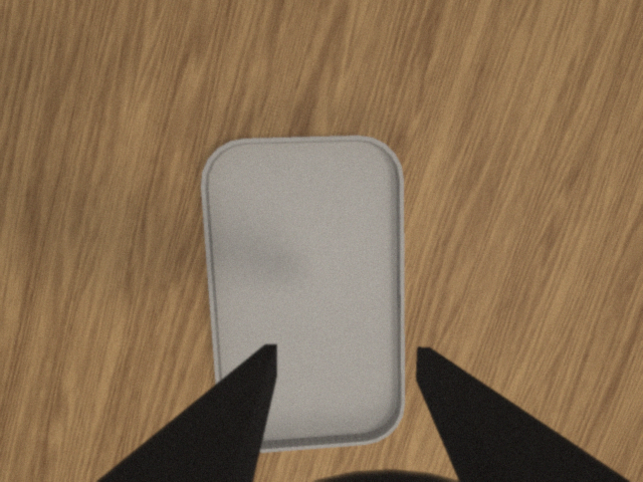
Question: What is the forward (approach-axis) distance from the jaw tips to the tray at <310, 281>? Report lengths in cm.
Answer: Estimated 9.8 centimetres.

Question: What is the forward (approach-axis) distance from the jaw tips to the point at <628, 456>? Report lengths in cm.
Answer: Estimated 12.0 centimetres.

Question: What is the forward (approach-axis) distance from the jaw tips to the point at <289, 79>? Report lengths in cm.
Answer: Estimated 9.9 centimetres.

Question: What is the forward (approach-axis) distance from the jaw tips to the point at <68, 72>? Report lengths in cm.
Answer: Estimated 8.9 centimetres.

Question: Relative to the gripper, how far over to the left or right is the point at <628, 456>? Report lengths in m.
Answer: Should be 0.216 metres right.

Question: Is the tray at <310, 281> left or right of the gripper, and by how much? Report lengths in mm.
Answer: Probably 18 millimetres left.

